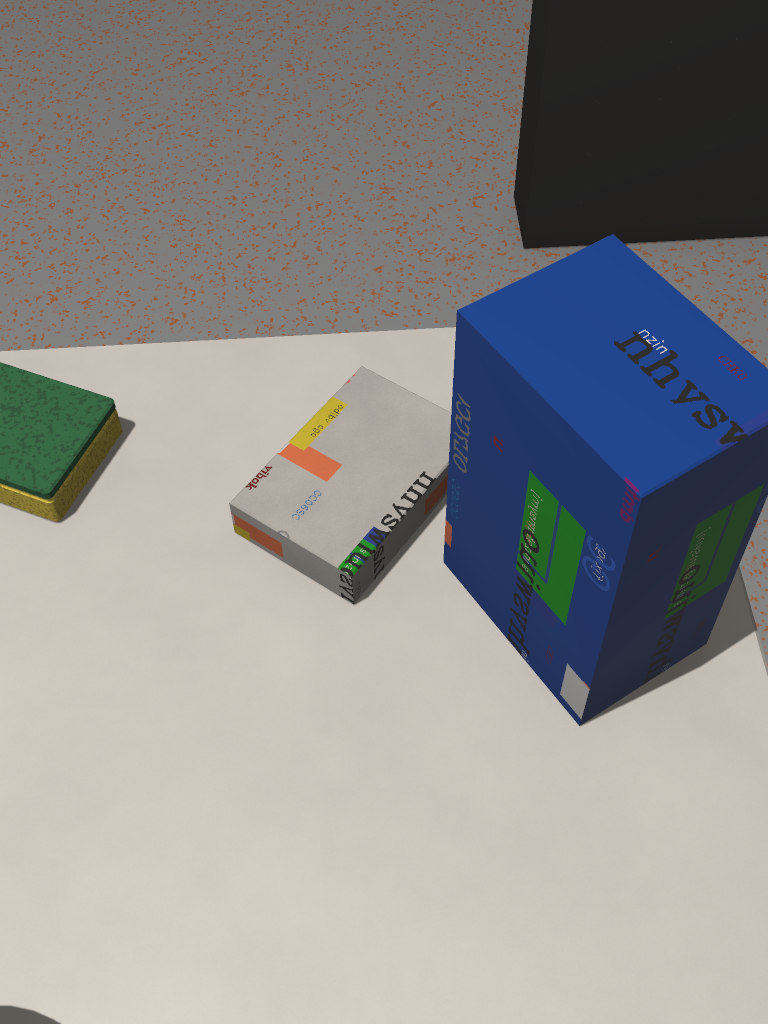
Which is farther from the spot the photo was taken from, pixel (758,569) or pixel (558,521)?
Pixel (758,569) is deeper.

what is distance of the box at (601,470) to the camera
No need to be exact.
Its depth is about 377mm.

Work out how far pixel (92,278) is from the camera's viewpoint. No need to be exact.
Maybe 1747mm.

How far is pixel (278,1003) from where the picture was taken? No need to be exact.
Looks like 429mm.

